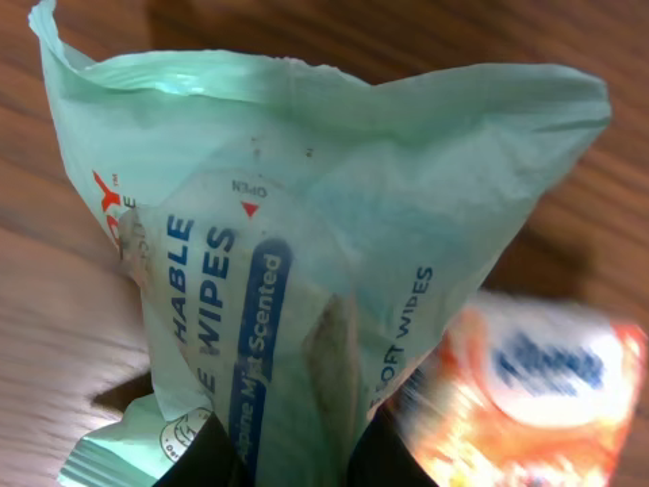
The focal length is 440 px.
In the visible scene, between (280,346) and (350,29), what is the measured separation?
8.0 centimetres

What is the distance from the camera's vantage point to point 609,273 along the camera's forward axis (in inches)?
5.63

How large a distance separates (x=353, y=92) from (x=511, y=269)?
7.0cm

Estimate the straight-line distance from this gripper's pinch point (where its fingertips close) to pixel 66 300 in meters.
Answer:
0.060

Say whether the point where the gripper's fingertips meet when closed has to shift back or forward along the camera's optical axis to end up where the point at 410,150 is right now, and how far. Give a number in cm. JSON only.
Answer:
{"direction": "forward", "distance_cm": 2.2}

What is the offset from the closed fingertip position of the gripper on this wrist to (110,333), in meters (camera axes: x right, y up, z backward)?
(-0.046, 0.011, -0.014)

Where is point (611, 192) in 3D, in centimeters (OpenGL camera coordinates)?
(8.6, 1.5, -13.8)

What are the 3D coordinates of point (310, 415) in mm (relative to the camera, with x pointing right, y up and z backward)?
(-2, -29, -73)

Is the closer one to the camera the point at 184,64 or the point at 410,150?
the point at 184,64

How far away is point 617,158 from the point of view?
0.445 feet

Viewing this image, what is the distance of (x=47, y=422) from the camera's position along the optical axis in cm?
10.9

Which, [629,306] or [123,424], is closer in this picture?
[123,424]

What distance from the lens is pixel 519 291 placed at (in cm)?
13.6

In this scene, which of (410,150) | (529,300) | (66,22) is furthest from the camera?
(529,300)

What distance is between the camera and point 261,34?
0.343 ft

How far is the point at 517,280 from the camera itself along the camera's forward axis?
13.5 centimetres

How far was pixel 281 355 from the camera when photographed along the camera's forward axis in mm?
76

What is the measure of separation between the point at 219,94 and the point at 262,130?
0.51 inches

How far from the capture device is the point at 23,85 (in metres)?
0.094

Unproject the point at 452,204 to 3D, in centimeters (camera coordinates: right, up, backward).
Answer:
(3.3, 1.0, -11.9)

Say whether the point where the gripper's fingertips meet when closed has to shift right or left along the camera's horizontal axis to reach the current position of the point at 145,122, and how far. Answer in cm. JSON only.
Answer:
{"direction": "left", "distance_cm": 3.1}

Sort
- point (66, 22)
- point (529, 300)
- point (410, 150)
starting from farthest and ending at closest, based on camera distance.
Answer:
point (529, 300) > point (410, 150) > point (66, 22)

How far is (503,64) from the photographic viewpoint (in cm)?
11.7

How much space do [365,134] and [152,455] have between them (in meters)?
0.097

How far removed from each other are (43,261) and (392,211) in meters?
0.087

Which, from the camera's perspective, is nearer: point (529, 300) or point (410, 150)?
point (410, 150)

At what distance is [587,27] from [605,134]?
0.030 metres
